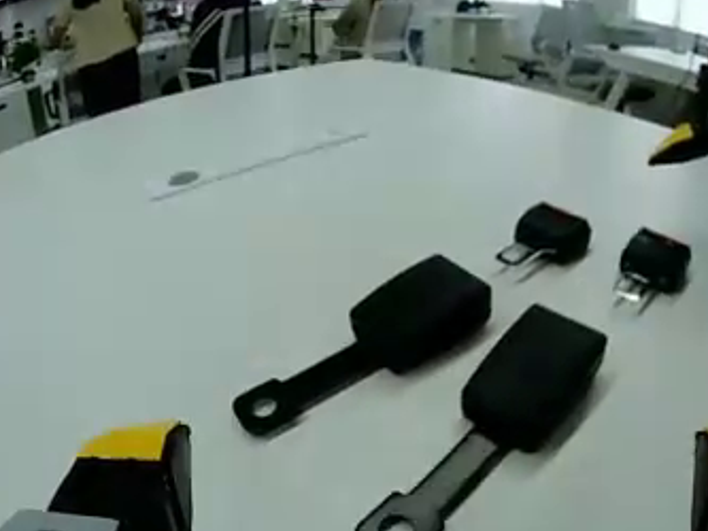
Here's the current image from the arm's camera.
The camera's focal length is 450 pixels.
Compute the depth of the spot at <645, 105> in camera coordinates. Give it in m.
Approximately 1.928 meters

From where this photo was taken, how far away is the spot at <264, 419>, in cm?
Approximately 21.9 centimeters

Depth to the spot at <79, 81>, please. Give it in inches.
Approximately 69.3 inches

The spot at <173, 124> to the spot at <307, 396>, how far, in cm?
Approximately 60.2 centimeters

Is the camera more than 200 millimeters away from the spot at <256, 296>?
Yes

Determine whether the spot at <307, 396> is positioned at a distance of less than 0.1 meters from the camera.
No

